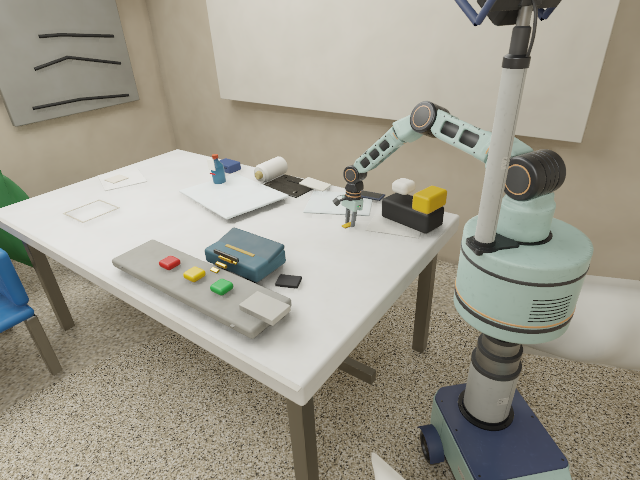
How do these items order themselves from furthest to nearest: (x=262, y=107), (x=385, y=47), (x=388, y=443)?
(x=262, y=107)
(x=385, y=47)
(x=388, y=443)

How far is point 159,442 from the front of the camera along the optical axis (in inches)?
69.74

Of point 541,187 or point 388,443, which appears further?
point 388,443

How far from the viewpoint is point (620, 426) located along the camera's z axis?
5.744 feet

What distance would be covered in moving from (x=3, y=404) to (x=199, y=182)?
140.3 centimetres

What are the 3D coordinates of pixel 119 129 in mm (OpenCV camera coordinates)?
(-1734, -956, 3633)

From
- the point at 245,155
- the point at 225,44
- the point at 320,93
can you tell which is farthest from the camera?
the point at 245,155

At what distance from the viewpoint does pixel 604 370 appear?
6.595ft

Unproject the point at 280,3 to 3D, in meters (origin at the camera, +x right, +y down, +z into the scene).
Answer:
(-0.248, -1.482, 2.633)

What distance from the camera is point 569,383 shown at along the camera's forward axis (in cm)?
195.2

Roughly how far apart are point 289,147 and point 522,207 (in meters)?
2.365

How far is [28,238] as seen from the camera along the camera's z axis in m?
1.854

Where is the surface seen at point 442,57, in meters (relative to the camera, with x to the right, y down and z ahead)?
(0.643, -0.958, 2.204)

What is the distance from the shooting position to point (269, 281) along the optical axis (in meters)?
1.443

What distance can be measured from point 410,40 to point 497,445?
77.35 inches

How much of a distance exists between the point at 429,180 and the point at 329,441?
1.680m

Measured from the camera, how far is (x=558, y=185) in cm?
112.7

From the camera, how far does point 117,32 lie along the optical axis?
3.352 meters

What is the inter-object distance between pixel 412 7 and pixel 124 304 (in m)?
2.377

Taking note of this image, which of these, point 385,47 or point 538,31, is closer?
point 538,31

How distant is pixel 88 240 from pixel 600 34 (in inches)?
91.87

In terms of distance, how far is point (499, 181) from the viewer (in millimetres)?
1053

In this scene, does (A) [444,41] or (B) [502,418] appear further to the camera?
(A) [444,41]
